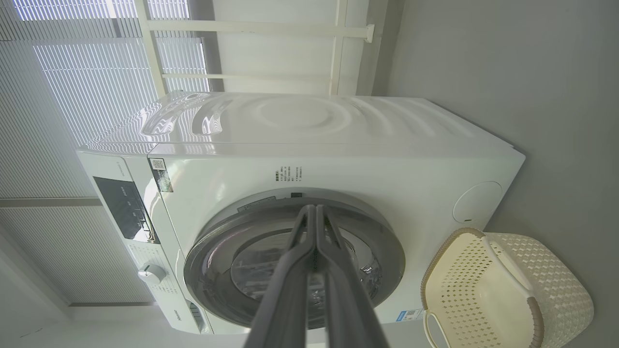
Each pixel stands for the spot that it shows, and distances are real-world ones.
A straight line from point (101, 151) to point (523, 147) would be 81.0 cm long.
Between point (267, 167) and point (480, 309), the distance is 62.2 cm.
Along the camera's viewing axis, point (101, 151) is 39.7 cm out.
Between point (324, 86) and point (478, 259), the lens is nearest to point (478, 259).
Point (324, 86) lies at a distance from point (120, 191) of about 106.3 cm.
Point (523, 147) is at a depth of 48.2 cm.
